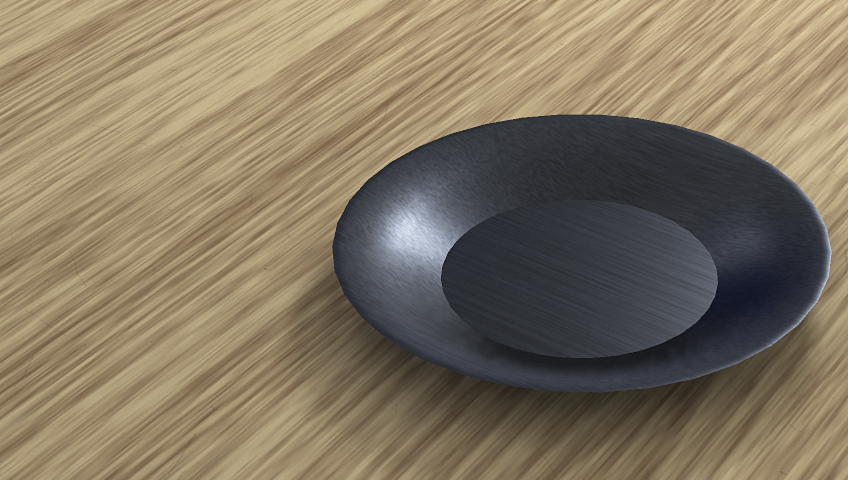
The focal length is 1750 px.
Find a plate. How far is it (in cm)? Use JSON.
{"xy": [581, 253], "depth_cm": 63.3}
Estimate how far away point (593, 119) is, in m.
0.682
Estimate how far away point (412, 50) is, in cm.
77.8
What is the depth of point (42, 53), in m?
0.790
